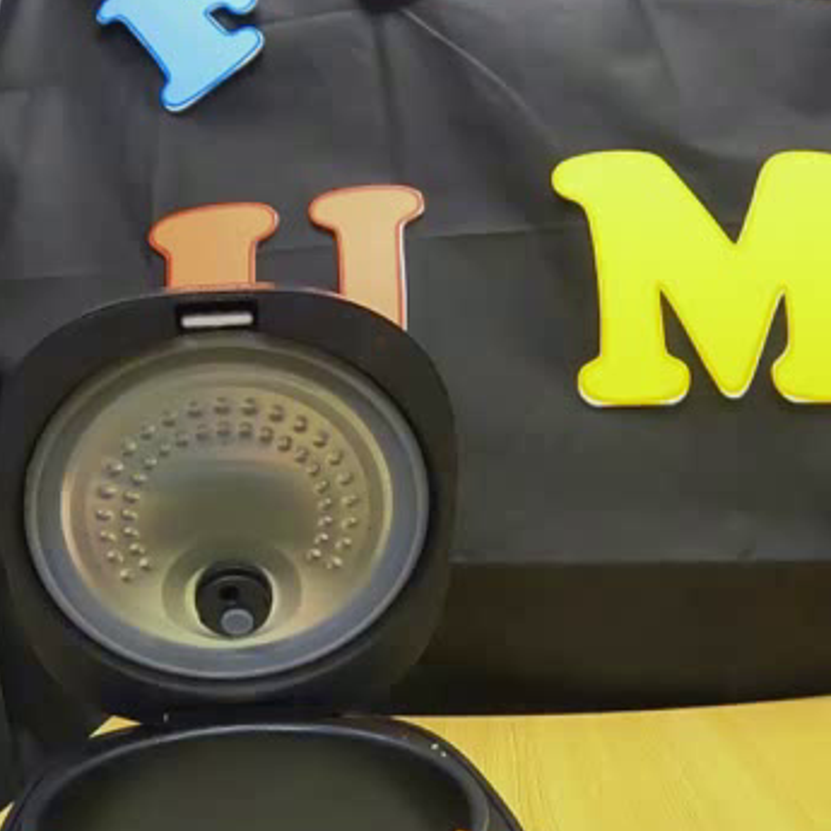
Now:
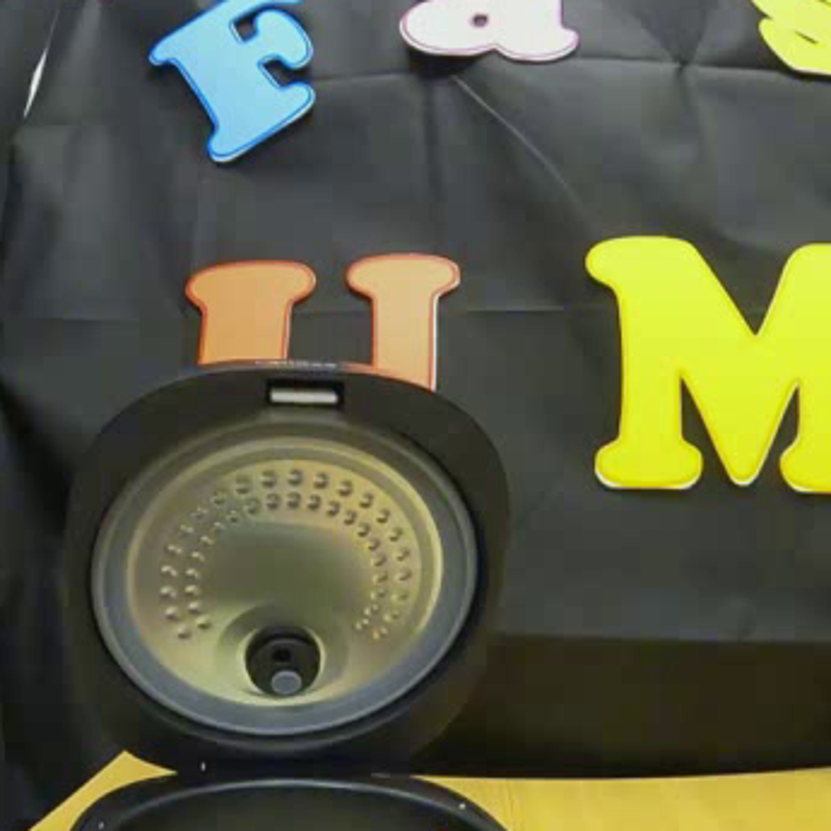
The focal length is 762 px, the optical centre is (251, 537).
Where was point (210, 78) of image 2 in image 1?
[158, 31]
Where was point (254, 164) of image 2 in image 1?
[207, 111]
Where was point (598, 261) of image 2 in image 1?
[564, 178]
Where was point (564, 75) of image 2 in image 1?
[515, 0]
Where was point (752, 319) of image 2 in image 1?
[730, 228]
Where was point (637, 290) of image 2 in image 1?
[606, 205]
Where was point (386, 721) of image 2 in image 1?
[349, 658]
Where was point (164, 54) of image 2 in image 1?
[111, 12]
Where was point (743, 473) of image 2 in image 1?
[733, 385]
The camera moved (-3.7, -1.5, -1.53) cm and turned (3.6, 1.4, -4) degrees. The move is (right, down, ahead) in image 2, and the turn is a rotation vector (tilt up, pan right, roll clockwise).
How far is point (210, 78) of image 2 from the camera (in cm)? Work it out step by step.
Same point in image 1: (158, 31)
Lens distortion: too large to triangulate
Depth ≈ 86.2 cm
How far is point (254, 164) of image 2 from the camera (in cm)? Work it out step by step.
Same point in image 1: (207, 111)
Lens distortion: too large to triangulate
Depth ≈ 84.4 cm
